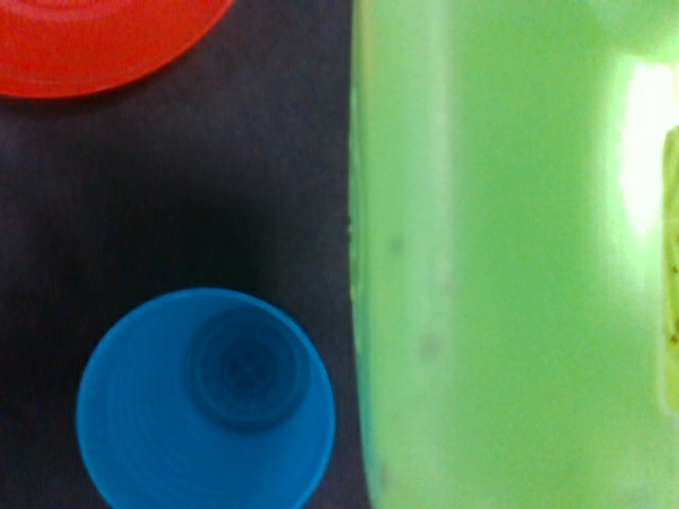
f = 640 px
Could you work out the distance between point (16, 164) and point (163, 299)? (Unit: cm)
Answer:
About 13.0 cm.
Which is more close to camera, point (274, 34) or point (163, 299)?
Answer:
Point (163, 299).
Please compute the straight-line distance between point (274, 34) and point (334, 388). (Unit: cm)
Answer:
About 15.3 cm.
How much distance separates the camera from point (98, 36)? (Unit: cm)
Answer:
About 27.3 cm.
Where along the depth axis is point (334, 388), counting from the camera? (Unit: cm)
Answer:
About 27.6 cm.
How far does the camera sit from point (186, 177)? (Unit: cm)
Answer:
About 27.6 cm.
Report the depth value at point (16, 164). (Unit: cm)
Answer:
About 27.7 cm.
